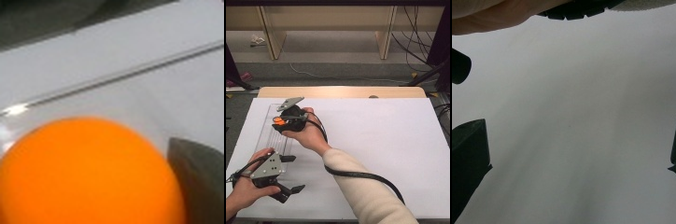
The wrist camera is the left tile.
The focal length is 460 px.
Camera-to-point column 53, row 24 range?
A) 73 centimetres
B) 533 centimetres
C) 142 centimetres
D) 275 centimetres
C
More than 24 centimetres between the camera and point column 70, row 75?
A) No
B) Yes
B
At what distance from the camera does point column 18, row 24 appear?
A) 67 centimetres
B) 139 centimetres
B
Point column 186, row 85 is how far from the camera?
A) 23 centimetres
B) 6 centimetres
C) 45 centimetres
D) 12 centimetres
A
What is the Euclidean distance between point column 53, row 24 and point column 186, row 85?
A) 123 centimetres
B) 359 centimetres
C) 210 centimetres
A
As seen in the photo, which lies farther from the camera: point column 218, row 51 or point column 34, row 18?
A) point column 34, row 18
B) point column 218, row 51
A
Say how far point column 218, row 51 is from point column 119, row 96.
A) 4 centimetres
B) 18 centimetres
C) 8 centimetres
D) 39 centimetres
C
